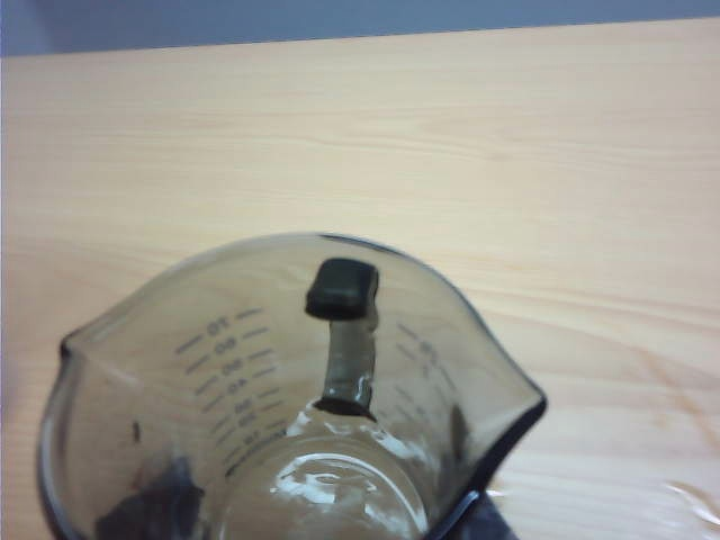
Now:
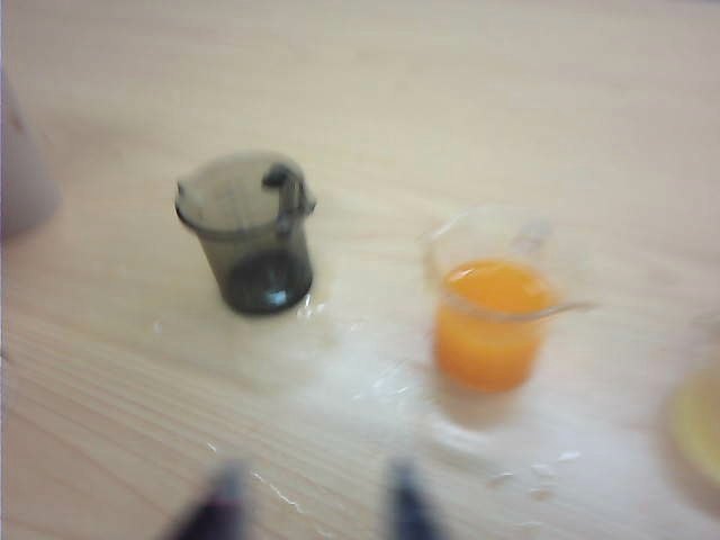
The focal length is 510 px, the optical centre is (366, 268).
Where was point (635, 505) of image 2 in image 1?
out of view
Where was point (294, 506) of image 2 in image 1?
out of view
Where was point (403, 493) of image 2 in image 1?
out of view
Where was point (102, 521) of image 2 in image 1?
out of view
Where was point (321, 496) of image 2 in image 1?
out of view
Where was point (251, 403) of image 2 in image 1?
out of view
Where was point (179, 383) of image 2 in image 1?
out of view
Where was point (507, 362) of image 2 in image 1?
out of view
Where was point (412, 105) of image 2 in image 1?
[519, 167]
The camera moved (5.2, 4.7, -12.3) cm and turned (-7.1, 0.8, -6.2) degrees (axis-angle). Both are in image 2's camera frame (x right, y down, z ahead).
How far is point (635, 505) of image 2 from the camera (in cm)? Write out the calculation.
Match in image 1: out of view, so can't triangulate
Depth: about 20.3 cm
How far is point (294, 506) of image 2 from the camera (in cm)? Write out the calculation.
Match in image 1: out of view, so can't triangulate
Depth: about 20.8 cm
